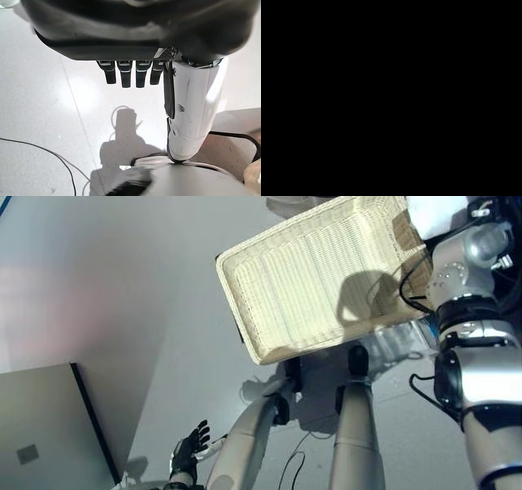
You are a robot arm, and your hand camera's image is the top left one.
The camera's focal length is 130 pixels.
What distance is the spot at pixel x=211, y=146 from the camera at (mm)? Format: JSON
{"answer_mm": 582}
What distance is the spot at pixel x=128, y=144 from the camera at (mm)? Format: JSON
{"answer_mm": 569}
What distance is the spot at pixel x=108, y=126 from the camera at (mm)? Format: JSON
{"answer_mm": 584}
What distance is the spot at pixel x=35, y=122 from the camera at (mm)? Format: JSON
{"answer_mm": 572}
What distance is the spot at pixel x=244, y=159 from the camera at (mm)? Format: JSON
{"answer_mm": 571}
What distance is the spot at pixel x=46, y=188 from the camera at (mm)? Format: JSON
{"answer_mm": 513}
